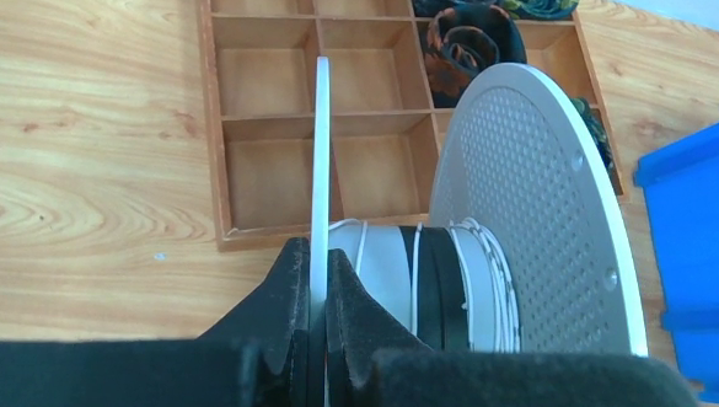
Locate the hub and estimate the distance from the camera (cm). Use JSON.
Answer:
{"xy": [386, 285], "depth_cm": 16.5}

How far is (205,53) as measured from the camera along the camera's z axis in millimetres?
381

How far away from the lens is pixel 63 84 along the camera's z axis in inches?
15.23

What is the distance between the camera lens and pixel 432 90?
43.5cm

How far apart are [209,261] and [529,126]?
28.9 centimetres

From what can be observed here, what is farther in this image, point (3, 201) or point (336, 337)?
point (3, 201)

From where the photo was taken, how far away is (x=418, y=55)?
0.44 m

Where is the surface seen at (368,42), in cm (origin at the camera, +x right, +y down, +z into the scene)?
(0.7, -14.2, 46.6)

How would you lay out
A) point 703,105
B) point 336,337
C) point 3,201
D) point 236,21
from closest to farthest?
point 336,337
point 3,201
point 236,21
point 703,105

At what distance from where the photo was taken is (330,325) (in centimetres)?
9.0

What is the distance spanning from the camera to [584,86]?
499 millimetres

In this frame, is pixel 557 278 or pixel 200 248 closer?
pixel 557 278

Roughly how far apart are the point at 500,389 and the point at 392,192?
415mm

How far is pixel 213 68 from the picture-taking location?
0.38 metres

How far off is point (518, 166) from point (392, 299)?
0.183 ft

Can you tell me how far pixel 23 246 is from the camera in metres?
0.35

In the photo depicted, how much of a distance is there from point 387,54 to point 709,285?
13.27 inches

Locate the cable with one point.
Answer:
[511,303]

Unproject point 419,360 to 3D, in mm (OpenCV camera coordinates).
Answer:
(4, 10, 34)
